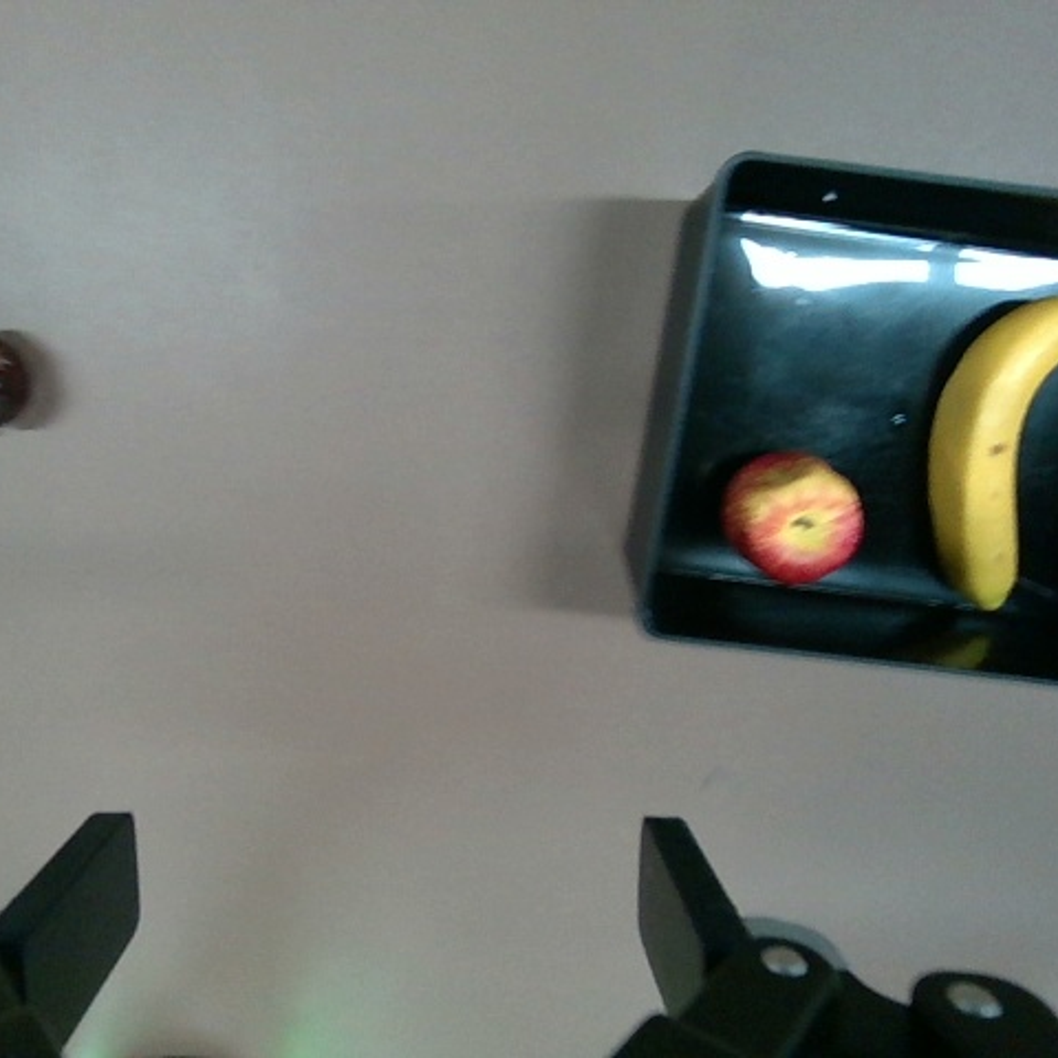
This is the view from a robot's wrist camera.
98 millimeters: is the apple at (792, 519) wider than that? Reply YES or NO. NO
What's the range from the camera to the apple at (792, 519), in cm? 46.2 centimeters
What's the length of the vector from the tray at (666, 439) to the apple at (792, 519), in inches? 3.7 inches
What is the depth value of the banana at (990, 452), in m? 0.473 meters
